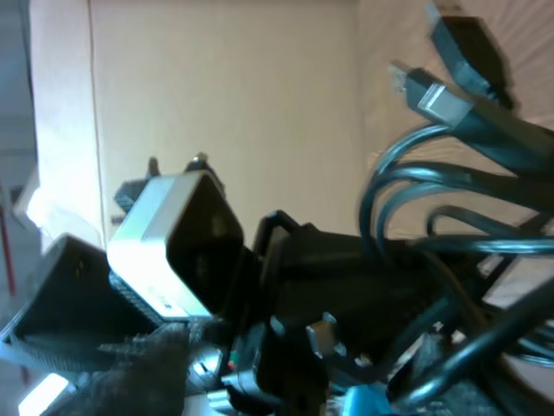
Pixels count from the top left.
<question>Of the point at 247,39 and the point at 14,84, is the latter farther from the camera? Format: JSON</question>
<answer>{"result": true}</answer>
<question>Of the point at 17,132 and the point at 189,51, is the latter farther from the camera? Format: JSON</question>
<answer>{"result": false}</answer>
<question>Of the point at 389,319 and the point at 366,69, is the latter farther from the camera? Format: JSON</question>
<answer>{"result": true}</answer>
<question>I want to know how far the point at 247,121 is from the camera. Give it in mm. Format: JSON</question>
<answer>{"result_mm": 985}</answer>
